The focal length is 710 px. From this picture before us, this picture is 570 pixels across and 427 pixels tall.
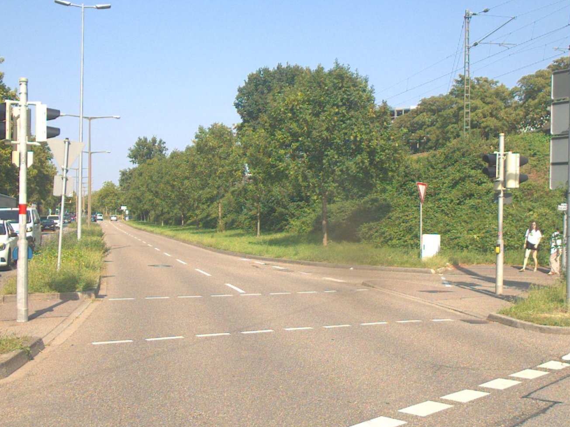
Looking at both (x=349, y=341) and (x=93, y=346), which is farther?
(x=349, y=341)

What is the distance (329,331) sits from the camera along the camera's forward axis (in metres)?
10.3

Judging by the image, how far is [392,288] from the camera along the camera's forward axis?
1689 cm

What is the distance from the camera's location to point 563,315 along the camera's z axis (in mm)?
11045

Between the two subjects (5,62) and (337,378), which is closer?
(337,378)

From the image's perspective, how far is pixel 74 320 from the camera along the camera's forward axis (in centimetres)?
1097

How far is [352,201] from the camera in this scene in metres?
43.2

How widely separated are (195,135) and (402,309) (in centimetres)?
5119

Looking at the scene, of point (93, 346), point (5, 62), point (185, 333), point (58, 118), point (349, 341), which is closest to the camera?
point (93, 346)

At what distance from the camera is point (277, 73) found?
67.6m

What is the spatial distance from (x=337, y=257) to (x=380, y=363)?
19163mm

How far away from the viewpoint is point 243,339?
935 cm

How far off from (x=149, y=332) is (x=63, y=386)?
3539 mm

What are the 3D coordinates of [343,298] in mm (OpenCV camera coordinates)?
(1220, 1696, 14676)

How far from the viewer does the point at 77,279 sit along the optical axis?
46.1ft

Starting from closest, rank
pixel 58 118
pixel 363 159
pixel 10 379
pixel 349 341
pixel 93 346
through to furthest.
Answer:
pixel 10 379
pixel 93 346
pixel 349 341
pixel 58 118
pixel 363 159

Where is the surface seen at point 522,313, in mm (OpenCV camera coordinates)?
(3932, 1589, 11761)

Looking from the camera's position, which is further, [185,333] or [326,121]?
[326,121]

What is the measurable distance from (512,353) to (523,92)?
246ft

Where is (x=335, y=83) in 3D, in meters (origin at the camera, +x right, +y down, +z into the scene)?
(2.26, -5.55, 31.79)

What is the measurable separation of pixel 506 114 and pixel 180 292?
228ft

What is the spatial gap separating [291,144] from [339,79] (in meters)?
3.57

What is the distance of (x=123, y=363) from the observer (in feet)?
25.5
